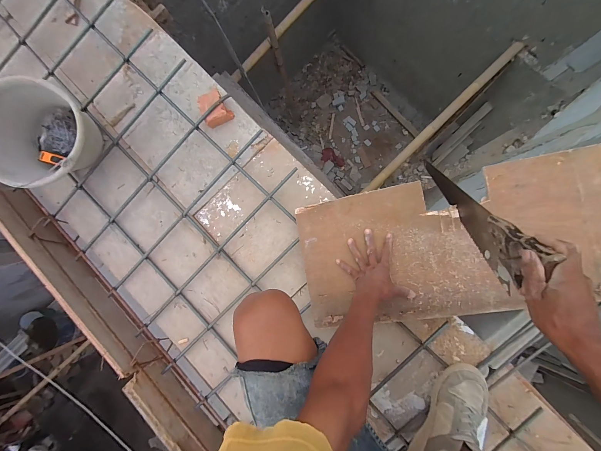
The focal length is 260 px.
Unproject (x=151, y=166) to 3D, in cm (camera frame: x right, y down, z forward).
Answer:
(-44.2, -17.5, 77.7)

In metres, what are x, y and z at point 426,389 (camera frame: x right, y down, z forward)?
(0.313, 0.407, 0.648)

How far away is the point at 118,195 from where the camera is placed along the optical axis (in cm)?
78.3

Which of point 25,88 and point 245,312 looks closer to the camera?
point 245,312

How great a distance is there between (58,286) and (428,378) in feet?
3.266

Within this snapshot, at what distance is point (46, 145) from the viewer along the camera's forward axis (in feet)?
2.410

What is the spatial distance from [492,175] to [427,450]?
607mm

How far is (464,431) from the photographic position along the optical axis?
528 mm

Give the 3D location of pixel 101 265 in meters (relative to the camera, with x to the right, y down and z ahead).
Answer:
(-0.601, 0.119, 0.789)

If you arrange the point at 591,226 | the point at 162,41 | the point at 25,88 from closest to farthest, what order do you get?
the point at 591,226 → the point at 25,88 → the point at 162,41

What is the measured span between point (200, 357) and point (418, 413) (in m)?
0.586

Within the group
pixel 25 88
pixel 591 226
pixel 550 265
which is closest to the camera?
pixel 550 265

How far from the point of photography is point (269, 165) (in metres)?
0.747

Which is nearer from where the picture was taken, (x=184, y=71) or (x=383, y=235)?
(x=383, y=235)

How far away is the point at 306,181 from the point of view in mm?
727

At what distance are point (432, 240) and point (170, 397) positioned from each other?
805 mm

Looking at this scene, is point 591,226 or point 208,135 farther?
point 208,135

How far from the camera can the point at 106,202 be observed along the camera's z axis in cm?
78.7

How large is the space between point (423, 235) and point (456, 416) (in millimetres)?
383

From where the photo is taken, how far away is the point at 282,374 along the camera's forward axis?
1.224 ft

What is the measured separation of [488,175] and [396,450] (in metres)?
0.714

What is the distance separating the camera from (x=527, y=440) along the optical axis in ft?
2.050

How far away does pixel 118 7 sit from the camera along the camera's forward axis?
80.1cm
